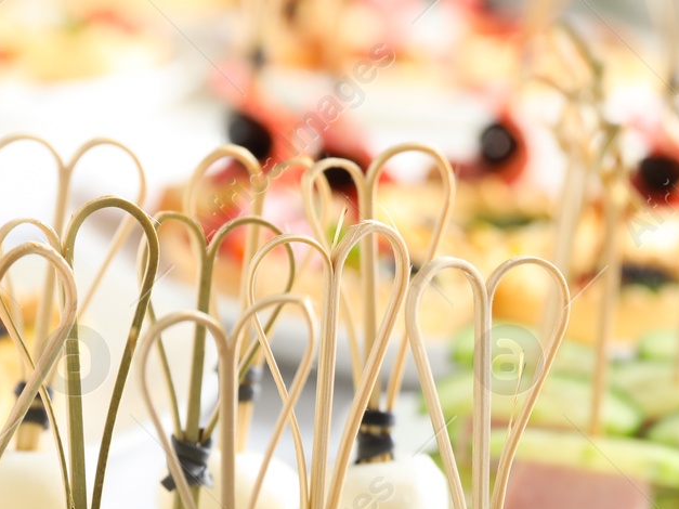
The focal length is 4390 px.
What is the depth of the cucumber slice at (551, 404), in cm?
90.5
